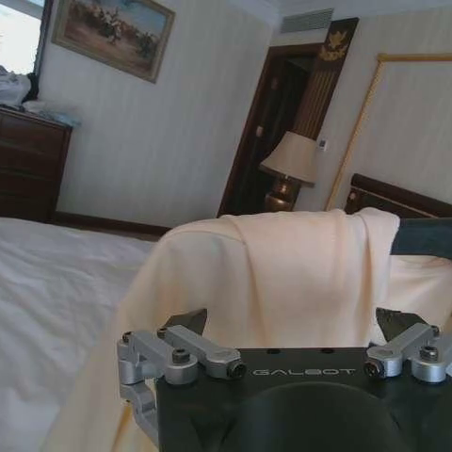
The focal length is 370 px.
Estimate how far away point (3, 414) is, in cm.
61.0
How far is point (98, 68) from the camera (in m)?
2.998
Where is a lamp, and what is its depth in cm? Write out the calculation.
Position in the image: (291, 162)
Opposite edges: (264, 170), (314, 173)
Apparent size = √((314 − 264)² + (173 − 170)²) = 50 px
True size ≈ 36.1 cm
Depth = focal length × true size / apparent size = 370 × 36.1 / 50 = 267.1 cm
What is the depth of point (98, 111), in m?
3.106
